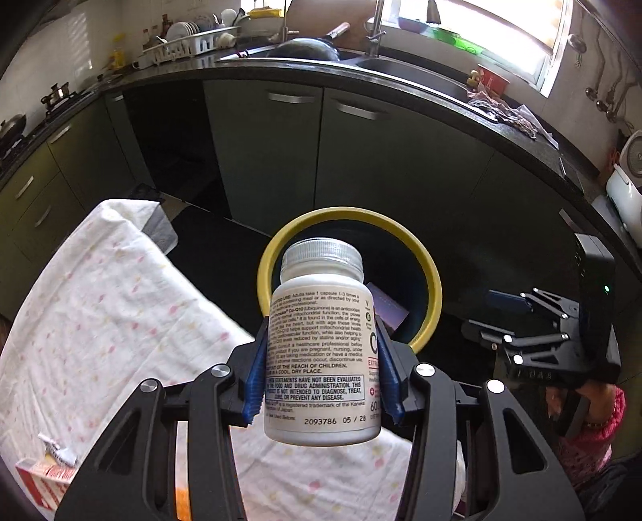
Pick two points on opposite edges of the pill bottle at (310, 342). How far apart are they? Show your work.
True size ≈ 4.2 cm
Endpoints: (268, 342), (376, 342)
Size in pixels = 376 - 268 = 108 px
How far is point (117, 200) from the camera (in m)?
0.28
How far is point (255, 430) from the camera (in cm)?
15.9
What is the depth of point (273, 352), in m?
0.09
